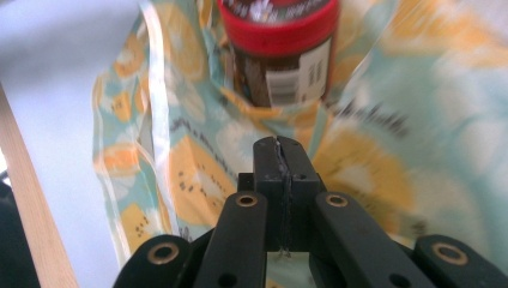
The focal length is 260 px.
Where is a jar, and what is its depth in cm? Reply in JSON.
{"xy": [279, 30], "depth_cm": 12.0}
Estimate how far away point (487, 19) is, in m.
0.182
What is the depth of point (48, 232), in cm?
17.0
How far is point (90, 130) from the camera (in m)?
0.204
